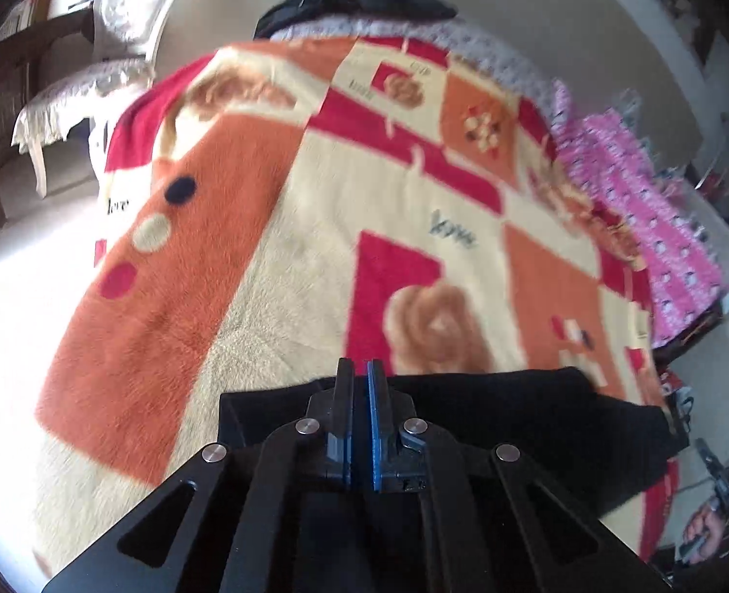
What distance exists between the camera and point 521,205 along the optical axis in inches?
14.53

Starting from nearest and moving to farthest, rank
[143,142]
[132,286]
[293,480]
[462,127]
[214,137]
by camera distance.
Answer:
[293,480], [132,286], [214,137], [143,142], [462,127]

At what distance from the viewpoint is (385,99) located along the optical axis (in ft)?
1.801

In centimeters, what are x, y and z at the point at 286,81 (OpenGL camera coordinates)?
(-13.5, 37.8, -41.4)

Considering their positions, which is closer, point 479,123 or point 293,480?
point 293,480

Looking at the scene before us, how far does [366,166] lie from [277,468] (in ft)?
0.963

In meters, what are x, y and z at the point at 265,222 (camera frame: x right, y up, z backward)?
(-0.082, 0.061, -0.235)

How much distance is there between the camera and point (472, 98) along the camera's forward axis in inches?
25.92

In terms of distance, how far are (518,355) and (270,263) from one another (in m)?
0.239

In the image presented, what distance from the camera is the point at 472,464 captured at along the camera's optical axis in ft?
0.225

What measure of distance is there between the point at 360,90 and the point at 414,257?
0.461 m

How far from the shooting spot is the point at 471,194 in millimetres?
337

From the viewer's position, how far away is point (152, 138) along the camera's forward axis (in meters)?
0.306

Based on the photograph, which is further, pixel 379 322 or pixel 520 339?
pixel 520 339

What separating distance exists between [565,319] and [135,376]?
444 mm

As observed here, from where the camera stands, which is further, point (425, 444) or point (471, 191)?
point (471, 191)

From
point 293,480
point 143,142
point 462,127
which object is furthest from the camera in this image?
point 462,127

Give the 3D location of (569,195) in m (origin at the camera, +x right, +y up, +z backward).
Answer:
(0.767, 0.376, -0.878)

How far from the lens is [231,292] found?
0.190 m

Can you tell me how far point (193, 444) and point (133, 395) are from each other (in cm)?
4.5

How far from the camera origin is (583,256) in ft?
1.299

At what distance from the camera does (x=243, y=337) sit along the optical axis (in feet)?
0.574

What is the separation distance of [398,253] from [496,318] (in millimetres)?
118
